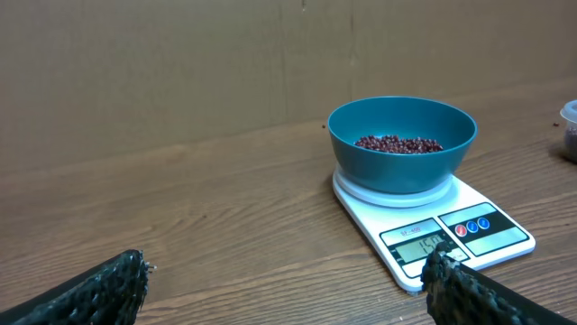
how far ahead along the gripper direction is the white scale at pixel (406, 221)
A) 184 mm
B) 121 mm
A)
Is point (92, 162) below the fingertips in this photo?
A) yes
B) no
B)
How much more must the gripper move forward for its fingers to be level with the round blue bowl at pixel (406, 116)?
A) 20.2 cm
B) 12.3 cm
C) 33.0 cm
C)
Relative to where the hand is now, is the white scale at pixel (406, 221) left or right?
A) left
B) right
B)
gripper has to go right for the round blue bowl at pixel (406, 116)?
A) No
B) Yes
B)
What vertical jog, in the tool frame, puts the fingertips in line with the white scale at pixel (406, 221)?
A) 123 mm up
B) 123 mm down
B)
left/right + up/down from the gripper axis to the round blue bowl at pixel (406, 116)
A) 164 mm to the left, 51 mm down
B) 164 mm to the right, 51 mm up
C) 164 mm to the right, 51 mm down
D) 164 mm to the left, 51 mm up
C)
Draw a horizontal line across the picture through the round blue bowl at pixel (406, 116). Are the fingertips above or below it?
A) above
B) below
B)
